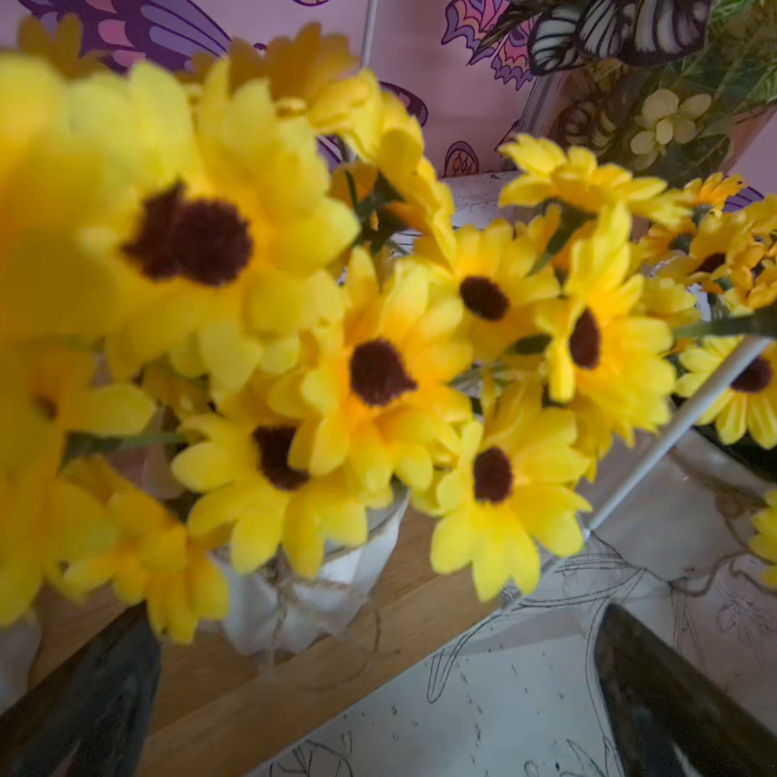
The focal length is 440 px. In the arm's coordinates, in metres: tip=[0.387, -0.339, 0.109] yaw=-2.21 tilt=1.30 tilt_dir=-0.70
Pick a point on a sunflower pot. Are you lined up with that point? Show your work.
Sunflower pot: at (678, 524)
Spot straight below the gripper: (329, 725)
Offset right in the image ≈ 0.155 m
Offset up in the image ≈ 0.070 m
Image right, in the arm's axes = (cos(yaw), sin(yaw)) = (cos(-2.21), sin(-2.21)) = (-0.597, -0.803)
Image up, in the arm's axes = (-sin(yaw), cos(yaw)) = (0.803, -0.597)
Move = offset right * image right + offset up * image up = 0.155 * (-0.597, -0.803) + 0.070 * (0.803, -0.597) = (-0.036, -0.166) m
Target = tip + move = (0.387, -0.339) + (-0.036, -0.166) = (0.351, -0.505) m
Distance to move = sqrt((-0.036)^2 + (-0.166)^2) = 0.170 m
Lined up (within 0.02 m)? 0.170 >= 0.02, so no
